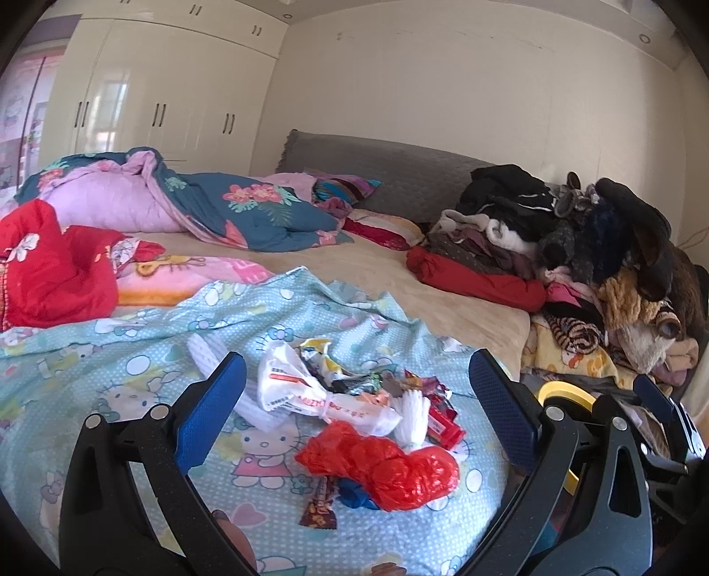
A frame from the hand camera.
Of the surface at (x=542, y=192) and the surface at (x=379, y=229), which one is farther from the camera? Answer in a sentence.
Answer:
The surface at (x=379, y=229) is further.
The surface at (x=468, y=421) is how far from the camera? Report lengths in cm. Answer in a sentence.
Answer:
Its depth is about 32.4 cm.
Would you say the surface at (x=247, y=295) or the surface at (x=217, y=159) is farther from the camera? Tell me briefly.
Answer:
Probably the surface at (x=217, y=159).
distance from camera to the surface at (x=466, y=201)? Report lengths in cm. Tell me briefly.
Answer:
Roughly 113.2 cm from the viewpoint.
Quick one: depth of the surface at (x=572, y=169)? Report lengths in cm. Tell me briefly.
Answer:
Roughly 120.4 cm from the viewpoint.
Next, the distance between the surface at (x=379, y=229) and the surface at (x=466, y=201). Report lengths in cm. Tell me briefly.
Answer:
Looks like 48.2 cm.
